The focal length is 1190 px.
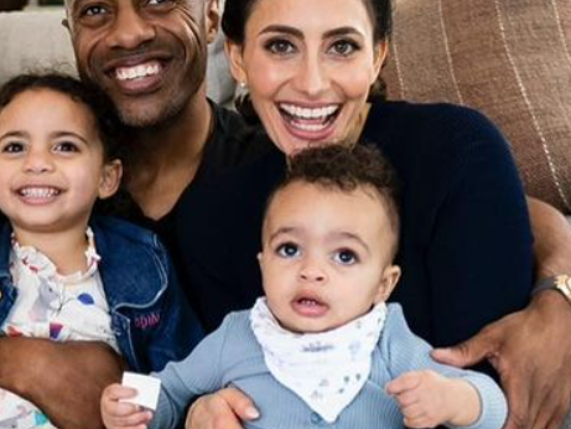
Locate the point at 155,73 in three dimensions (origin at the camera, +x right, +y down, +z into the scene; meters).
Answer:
(-0.20, -0.21, 1.81)

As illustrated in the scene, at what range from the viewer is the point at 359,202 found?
130cm

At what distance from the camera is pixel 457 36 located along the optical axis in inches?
87.5

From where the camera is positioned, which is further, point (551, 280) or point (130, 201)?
point (130, 201)

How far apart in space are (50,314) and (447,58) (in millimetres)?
1015

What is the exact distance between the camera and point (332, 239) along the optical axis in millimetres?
1292

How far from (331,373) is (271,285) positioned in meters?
0.12

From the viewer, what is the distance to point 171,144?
185 cm

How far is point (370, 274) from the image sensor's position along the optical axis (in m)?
1.30

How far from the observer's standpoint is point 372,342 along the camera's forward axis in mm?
1272

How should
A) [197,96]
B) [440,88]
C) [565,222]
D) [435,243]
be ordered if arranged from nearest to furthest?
1. [435,243]
2. [565,222]
3. [197,96]
4. [440,88]

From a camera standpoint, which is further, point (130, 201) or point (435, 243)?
point (130, 201)

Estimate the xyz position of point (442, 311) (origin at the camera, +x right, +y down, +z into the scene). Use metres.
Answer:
(0.17, 0.11, 1.31)

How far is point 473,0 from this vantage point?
2.23 m

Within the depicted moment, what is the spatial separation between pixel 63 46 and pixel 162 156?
1024 mm

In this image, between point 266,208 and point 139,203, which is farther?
point 139,203

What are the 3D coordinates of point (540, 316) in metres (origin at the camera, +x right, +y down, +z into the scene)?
(0.28, 0.11, 1.31)

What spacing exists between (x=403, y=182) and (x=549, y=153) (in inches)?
29.7

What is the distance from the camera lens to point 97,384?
4.89 ft

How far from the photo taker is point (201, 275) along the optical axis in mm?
1541

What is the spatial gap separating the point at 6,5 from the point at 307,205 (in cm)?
285

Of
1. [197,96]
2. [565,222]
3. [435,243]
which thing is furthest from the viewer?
[197,96]

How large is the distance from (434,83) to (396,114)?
80cm
